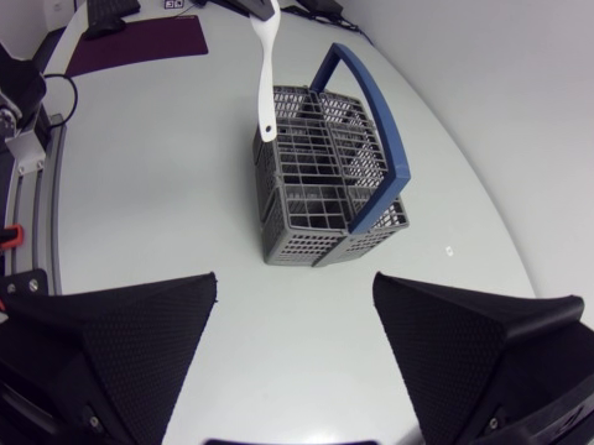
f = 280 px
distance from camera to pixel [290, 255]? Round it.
0.34 metres

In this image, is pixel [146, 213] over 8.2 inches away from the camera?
Yes

